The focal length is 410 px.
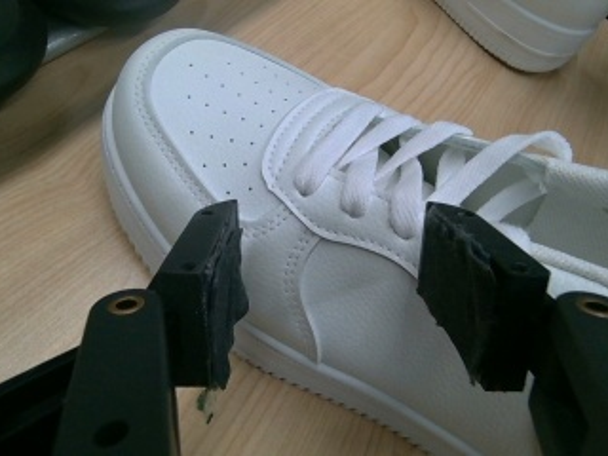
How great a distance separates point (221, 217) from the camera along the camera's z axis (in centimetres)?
9.4

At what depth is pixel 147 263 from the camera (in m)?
0.162

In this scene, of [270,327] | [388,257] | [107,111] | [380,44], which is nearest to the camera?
[388,257]

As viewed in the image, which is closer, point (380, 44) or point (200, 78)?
point (200, 78)

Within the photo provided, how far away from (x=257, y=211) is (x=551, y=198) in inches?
3.19

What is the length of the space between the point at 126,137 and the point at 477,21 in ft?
0.970

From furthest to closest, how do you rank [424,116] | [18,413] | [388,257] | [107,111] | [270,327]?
[424,116], [107,111], [270,327], [388,257], [18,413]

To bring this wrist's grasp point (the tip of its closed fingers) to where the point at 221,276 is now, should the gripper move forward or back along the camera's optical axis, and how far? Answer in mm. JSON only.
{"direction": "back", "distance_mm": 31}

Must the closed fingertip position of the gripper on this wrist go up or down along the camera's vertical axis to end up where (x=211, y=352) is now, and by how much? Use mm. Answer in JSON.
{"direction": "down", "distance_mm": 21}

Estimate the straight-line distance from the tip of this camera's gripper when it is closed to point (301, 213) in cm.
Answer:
2.0

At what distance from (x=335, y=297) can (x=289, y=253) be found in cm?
2.1

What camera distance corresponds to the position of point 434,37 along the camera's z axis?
0.313 meters

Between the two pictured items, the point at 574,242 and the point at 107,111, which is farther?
the point at 107,111

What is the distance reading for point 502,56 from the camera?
1.052ft

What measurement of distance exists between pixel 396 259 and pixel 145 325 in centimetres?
6.6

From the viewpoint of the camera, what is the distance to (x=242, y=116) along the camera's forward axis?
0.464ft

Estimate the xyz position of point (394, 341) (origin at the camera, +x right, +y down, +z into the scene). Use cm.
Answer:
(2.8, 3.5, 12.8)

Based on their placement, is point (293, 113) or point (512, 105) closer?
point (293, 113)

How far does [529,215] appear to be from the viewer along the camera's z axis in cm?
11.9

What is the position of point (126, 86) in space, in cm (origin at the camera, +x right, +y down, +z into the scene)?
(-5.9, -4.7, 13.5)

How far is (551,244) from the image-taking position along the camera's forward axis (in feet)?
0.410

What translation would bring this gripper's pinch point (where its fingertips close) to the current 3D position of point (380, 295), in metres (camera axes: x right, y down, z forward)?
(0.015, 0.016, 0.002)

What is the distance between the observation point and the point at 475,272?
0.079 metres

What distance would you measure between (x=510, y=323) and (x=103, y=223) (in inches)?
6.18

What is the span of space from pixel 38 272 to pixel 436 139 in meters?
0.150

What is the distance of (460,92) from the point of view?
0.290 meters

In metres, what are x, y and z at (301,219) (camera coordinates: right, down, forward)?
(-0.001, -0.003, 0.129)
